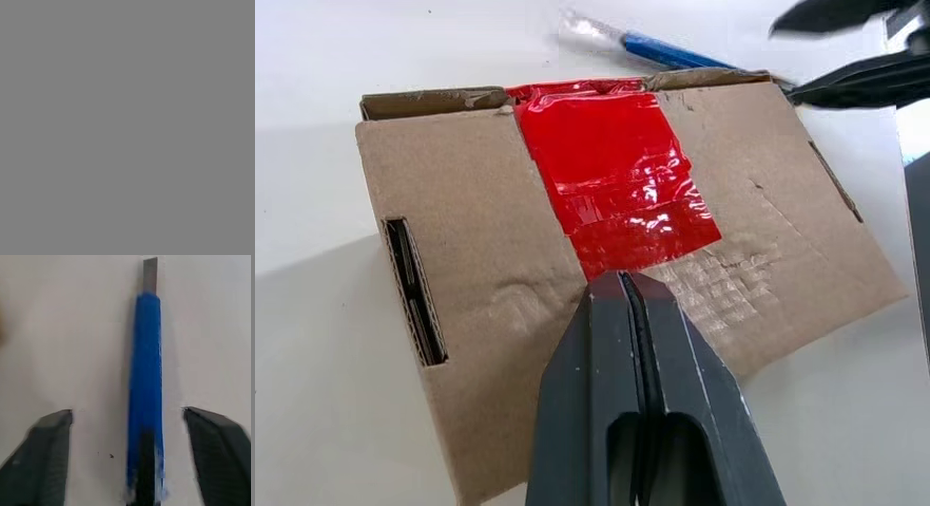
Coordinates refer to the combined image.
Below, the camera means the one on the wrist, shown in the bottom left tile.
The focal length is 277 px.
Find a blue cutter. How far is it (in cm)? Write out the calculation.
Location: (146, 386)
Opposite edges: (128, 393), (161, 393)
Span in the image = 161 − 128 = 33 px
Physical span ≈ 1.5 cm
Depth = focal length × physical span / span in the image = 277 × 1.5 / 33 = 12.6 cm
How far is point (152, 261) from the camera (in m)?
0.17
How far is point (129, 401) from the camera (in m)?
0.13
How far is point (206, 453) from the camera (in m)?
0.08
